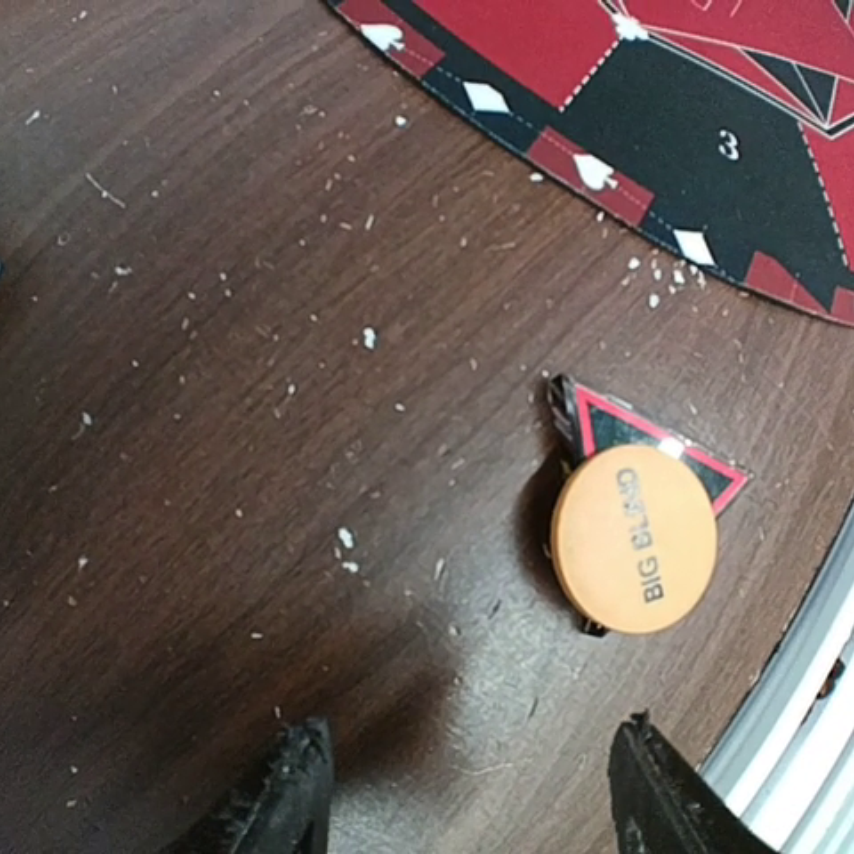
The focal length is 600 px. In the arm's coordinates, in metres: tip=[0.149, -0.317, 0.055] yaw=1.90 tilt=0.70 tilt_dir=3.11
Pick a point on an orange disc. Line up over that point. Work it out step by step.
Orange disc: at (632, 525)
Where the gripper would land: (419, 696)
Gap right in the picture ≈ 0.051 m
Gap up in the picture ≈ 0.042 m
Picture right, in the arm's axes = (cos(yaw), sin(yaw)) = (cos(1.90), sin(1.90)) = (-0.323, 0.946)
Picture up, in the arm's axes = (-sin(yaw), cos(yaw)) = (-0.946, -0.323)
Move = gap right × picture right + gap up × picture up = 0.051 × (-0.323, 0.946) + 0.042 × (-0.946, -0.323) = (-0.056, 0.035) m
Goal = tip + move = (0.149, -0.317) + (-0.056, 0.035) = (0.093, -0.282) m
Distance to move = √((-0.056)² + 0.035²) = 0.066 m
Lined up to begin with (within 0.02 m)? 0.066 ≥ 0.02, so no
